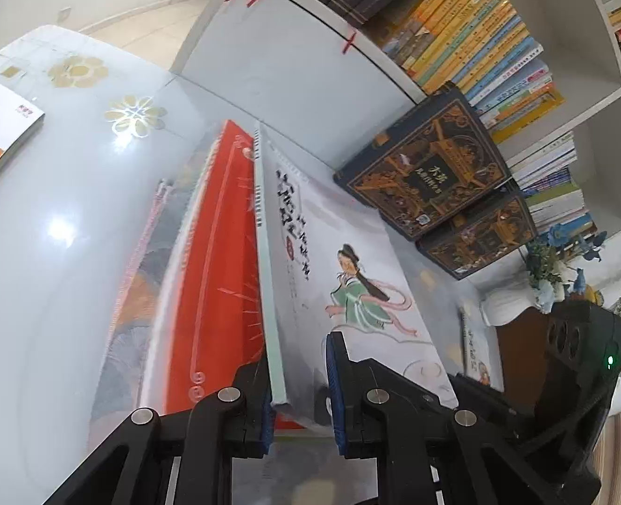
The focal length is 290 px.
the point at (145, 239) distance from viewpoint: 19.5cm
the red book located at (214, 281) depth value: 14.4cm
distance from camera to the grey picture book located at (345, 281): 20.7cm
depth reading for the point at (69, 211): 16.1cm
